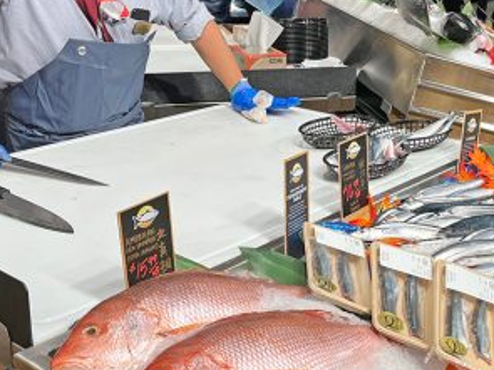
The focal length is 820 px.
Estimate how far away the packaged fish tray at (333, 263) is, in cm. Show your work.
Edges: (306, 224), (368, 314)
Physical span ≈ 19.2 cm
Apparent span = √((368 − 306)² + (314 − 224)²) = 109 px
Depth = focal length × physical span ÷ apparent span = 820 × 19.2 ÷ 109 = 144.4 cm
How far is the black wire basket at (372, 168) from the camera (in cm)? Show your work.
Edges: (322, 160), (404, 163)
Physical span ≈ 21.7 cm
Apparent span = √((404 − 322)² + (163 − 160)²) = 82 px
Depth = focal length × physical span ÷ apparent span = 820 × 21.7 ÷ 82 = 217.0 cm
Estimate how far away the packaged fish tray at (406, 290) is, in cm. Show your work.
Edges: (401, 247), (400, 342)
Physical span ≈ 15.4 cm
Apparent span = √((401 − 400)² + (342 − 247)²) = 95 px
Depth = focal length × physical span ÷ apparent span = 820 × 15.4 ÷ 95 = 132.9 cm
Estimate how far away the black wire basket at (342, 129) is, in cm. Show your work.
Edges: (303, 140), (374, 120)
Physical span ≈ 21.7 cm
Apparent span = √((374 − 303)² + (140 − 120)²) = 74 px
Depth = focal length × physical span ÷ apparent span = 820 × 21.7 ÷ 74 = 240.5 cm
